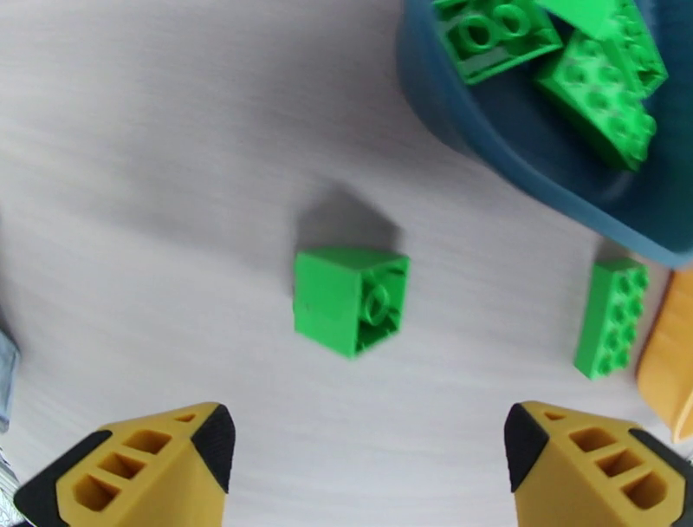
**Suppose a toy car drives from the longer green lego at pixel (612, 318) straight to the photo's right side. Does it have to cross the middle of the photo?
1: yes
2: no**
2

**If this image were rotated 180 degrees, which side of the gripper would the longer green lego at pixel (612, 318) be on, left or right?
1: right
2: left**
2

